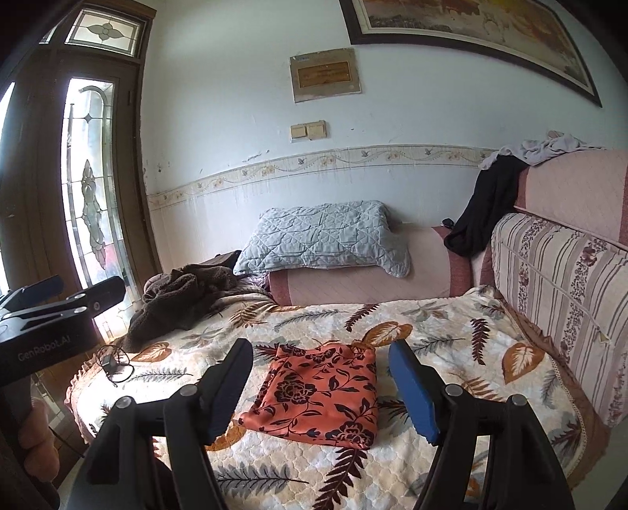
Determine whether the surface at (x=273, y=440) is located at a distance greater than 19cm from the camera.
yep
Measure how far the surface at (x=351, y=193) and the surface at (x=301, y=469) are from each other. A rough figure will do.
Between the surface at (x=351, y=193) and the surface at (x=301, y=469), the distance is 106cm.
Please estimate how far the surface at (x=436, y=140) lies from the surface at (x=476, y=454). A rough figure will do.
The distance separating the surface at (x=436, y=140) and the surface at (x=476, y=454) is roughly 118cm.
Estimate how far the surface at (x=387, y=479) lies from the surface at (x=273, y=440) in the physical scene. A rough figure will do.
The actual distance between the surface at (x=273, y=440) and the surface at (x=387, y=479) is close to 21cm.
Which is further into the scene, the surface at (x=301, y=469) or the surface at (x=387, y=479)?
Of the surface at (x=301, y=469) and the surface at (x=387, y=479), the camera is farther from the surface at (x=301, y=469).
